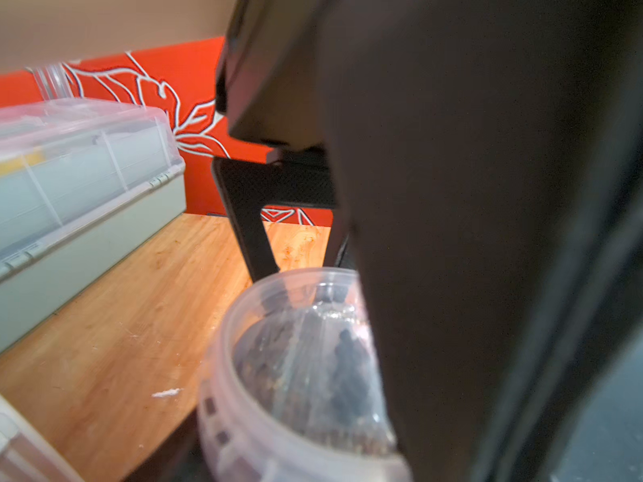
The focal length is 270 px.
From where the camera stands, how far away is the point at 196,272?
495 mm

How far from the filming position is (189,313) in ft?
1.392

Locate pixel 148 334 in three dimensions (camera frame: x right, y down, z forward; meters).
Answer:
(-0.240, 0.122, 0.393)

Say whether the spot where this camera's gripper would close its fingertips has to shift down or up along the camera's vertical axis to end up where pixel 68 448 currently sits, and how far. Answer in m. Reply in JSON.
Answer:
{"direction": "down", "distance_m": 0.146}

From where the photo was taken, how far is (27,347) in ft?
1.218

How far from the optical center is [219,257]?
20.98 inches

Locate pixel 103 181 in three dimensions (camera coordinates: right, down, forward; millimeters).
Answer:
(-345, -89, 443)

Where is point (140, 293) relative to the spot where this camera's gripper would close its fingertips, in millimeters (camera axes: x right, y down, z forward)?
(-294, 31, 355)

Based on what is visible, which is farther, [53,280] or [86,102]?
[86,102]

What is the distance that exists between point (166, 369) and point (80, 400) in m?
0.085

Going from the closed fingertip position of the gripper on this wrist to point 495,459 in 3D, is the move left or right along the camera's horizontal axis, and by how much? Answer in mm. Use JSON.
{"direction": "right", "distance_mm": 23}

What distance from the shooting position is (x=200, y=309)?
16.94 inches

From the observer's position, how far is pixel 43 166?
14.42 inches

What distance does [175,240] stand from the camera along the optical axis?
1.872ft

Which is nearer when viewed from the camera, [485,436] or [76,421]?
[485,436]

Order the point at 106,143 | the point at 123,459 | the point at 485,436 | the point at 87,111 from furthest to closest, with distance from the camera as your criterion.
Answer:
the point at 87,111, the point at 106,143, the point at 123,459, the point at 485,436

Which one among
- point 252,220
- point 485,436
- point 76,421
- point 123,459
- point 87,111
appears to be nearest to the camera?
point 485,436

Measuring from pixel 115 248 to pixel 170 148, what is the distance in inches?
8.57

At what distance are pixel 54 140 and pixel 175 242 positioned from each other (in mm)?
232

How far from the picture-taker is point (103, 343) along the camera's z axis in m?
0.379

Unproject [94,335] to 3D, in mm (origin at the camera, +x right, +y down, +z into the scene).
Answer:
(-310, 121, 389)

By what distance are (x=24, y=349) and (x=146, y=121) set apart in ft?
1.233

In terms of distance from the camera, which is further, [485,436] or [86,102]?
[86,102]

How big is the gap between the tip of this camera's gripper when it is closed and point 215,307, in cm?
38.2

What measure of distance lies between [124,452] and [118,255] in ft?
1.046

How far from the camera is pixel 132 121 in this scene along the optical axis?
49.2 centimetres

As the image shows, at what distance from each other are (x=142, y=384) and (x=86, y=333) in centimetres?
12.7
